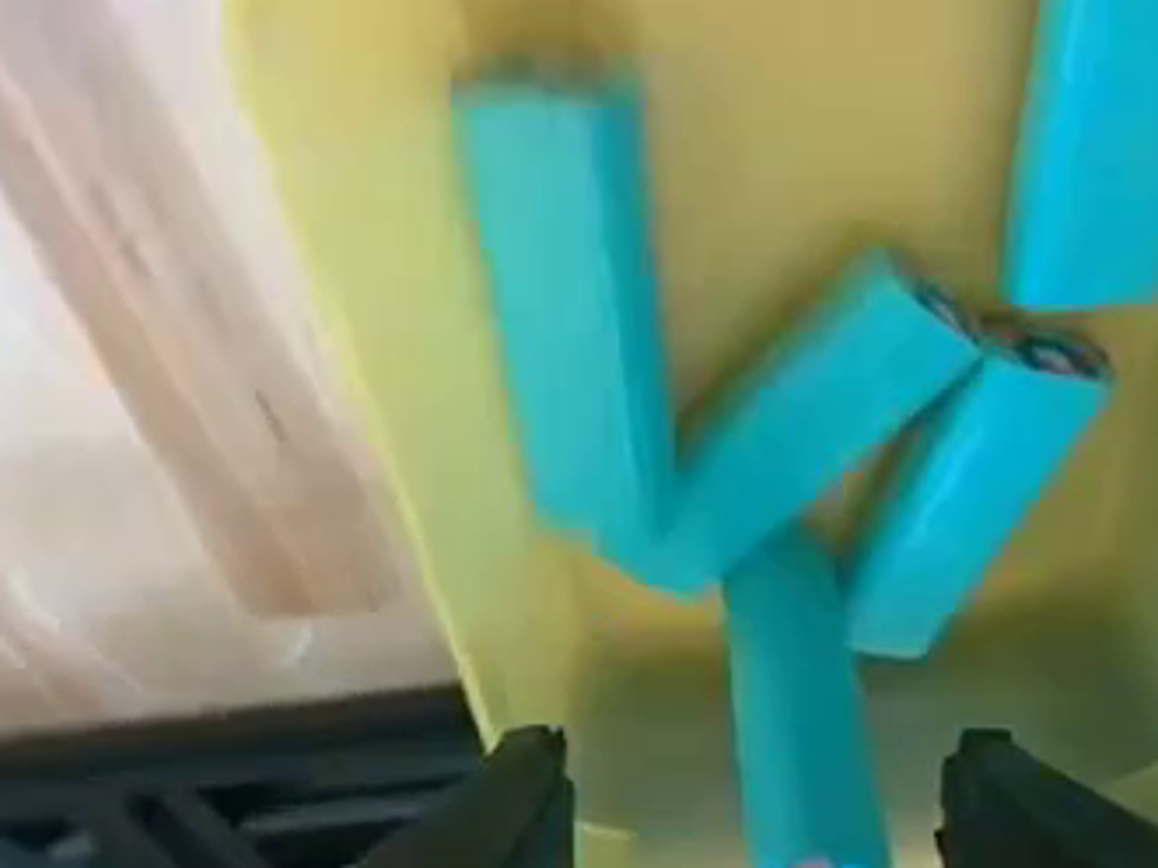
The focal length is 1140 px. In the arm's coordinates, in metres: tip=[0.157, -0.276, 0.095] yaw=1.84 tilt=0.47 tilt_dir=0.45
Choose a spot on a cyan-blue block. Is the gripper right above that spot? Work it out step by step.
Cyan-blue block: at (1142, 12)
Spot straight below the gripper: (660, 234)
Offset right in the picture ≈ 0.062 m
Offset up in the picture ≈ 0.037 m
Picture right, in the arm's axes = (cos(yaw), sin(yaw)) = (cos(1.84), sin(1.84)) = (-0.266, 0.964)
Picture up, in the arm's axes = (-sin(yaw), cos(yaw)) = (-0.964, -0.266)
Move = offset right × picture right + offset up × picture up = 0.062 × (-0.266, 0.964) + 0.037 × (-0.964, -0.266) = (-0.052, 0.050) m
Goal = tip + move = (0.157, -0.276) + (-0.052, 0.050) = (0.105, -0.226) m
Distance to move = √((-0.052)² + 0.050²) = 0.072 m
Lined up (within 0.02 m)? 0.072 ≥ 0.02, so no
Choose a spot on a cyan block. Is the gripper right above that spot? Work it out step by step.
Cyan block: at (1002, 432)
Spot straight below the gripper: (660, 234)
Offset right in the picture ≈ 0.058 m
Offset up in the picture ≈ -0.031 m
Picture right, in the arm's axes = (cos(yaw), sin(yaw)) = (cos(1.84), sin(1.84)) = (-0.266, 0.964)
Picture up, in the arm's axes = (-sin(yaw), cos(yaw)) = (-0.964, -0.266)
Move = offset right × picture right + offset up × picture up = 0.058 × (-0.266, 0.964) + (-0.031) × (-0.964, -0.266) = (0.014, 0.064) m
Goal = tip + move = (0.157, -0.276) + (0.014, 0.064) = (0.171, -0.212) m
Distance to move = √(0.014² + 0.064²) = 0.066 m
Lined up (within 0.02 m)? 0.066 ≥ 0.02, so no
